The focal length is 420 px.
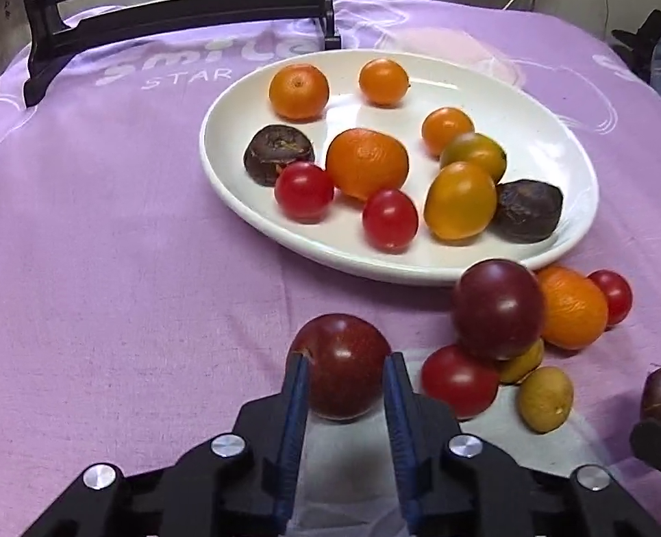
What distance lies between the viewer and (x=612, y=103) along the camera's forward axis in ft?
1.155

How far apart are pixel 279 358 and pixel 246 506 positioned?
0.377 ft

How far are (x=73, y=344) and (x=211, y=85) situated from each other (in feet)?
0.819

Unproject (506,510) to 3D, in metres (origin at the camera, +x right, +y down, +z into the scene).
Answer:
(0.030, 0.042, 0.059)

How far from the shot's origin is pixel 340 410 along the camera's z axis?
149 millimetres

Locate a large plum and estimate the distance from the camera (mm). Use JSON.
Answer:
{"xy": [499, 309], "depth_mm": 138}

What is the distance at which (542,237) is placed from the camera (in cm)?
20.9

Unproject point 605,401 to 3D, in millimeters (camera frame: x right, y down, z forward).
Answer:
(133, 65, 166)

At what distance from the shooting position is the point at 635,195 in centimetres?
26.3

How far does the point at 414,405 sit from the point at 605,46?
26.70 inches

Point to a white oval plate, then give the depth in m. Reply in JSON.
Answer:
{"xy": [550, 135], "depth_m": 0.272}

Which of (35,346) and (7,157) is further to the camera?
(7,157)

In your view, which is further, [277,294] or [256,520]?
[277,294]

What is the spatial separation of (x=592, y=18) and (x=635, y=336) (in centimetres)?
126.9

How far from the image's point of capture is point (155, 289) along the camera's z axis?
0.203 meters

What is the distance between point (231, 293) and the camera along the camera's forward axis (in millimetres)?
203

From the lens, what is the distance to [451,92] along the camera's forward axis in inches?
12.77

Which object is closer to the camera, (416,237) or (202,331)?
(202,331)

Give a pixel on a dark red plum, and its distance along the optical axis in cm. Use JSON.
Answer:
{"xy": [342, 361], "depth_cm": 14.5}

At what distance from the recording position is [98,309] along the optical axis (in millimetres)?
193
